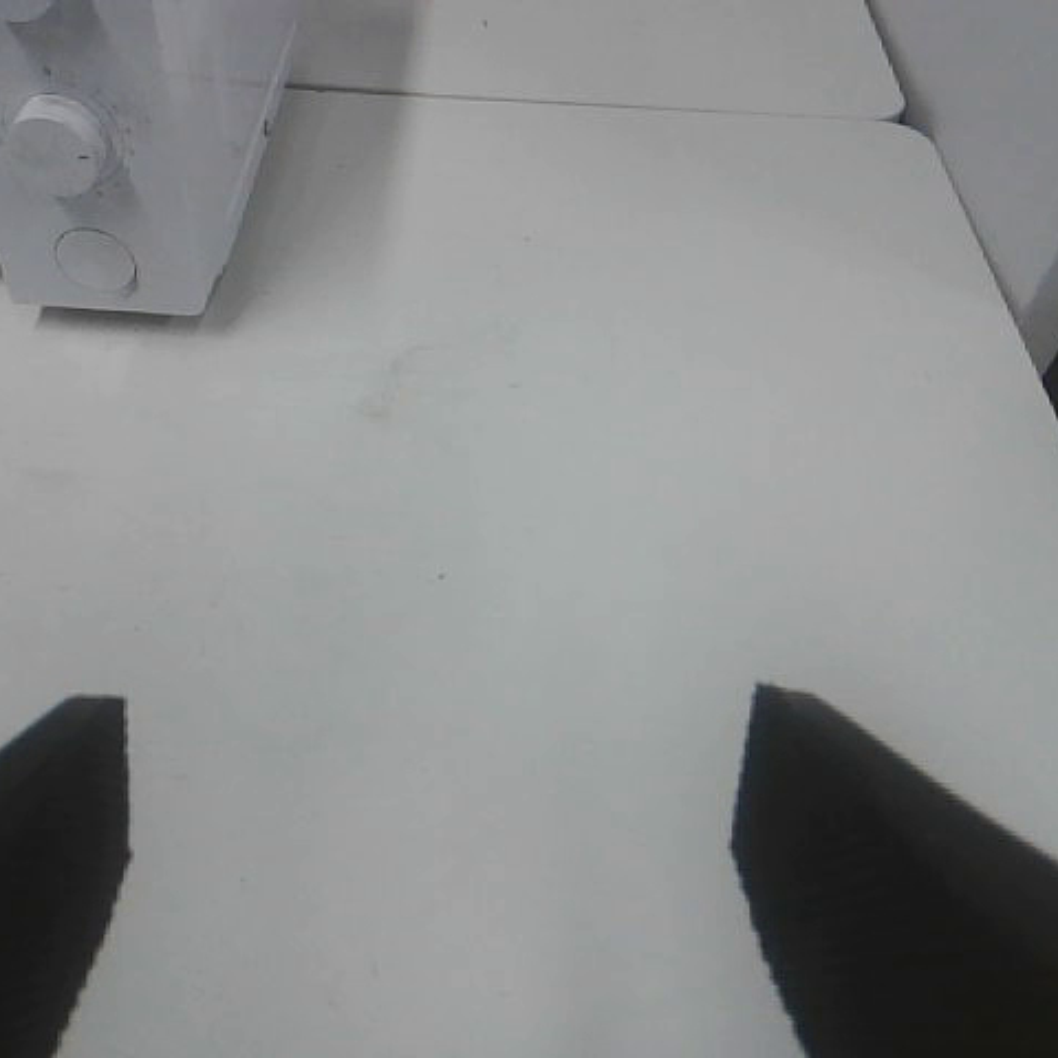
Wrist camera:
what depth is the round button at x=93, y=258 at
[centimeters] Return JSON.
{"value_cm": 50.2}
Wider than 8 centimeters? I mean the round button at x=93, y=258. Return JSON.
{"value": false}
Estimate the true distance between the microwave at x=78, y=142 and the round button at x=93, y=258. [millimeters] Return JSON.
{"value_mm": 72}
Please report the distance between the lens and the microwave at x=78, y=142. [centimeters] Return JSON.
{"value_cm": 43.9}
